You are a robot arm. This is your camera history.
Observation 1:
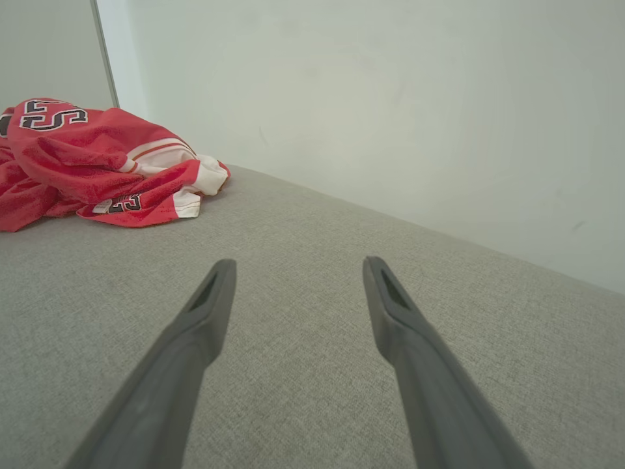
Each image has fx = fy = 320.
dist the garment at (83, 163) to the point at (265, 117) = 0.44m.
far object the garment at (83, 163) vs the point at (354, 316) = The garment at (83, 163).
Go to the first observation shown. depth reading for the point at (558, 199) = 0.40m.
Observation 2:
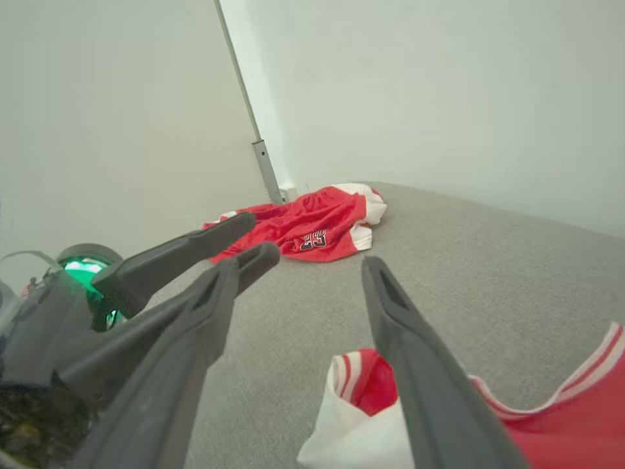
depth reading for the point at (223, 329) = 0.09m.
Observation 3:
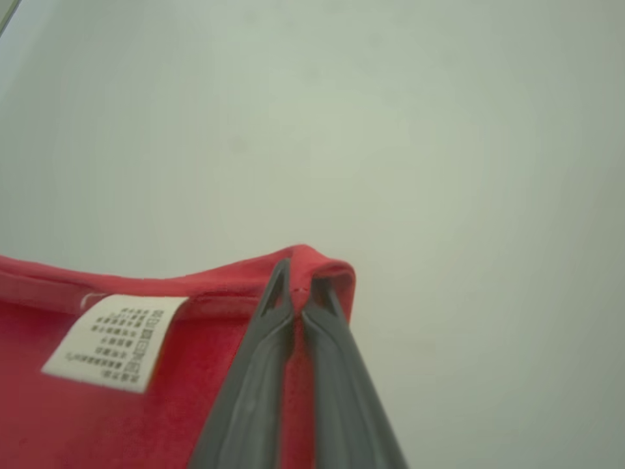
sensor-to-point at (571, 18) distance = 0.58m.
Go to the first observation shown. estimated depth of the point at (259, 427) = 0.15m.
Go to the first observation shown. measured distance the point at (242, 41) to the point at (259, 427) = 0.73m.
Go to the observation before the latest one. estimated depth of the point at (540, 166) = 0.51m.
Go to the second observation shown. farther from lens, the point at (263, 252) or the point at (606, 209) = The point at (606, 209).
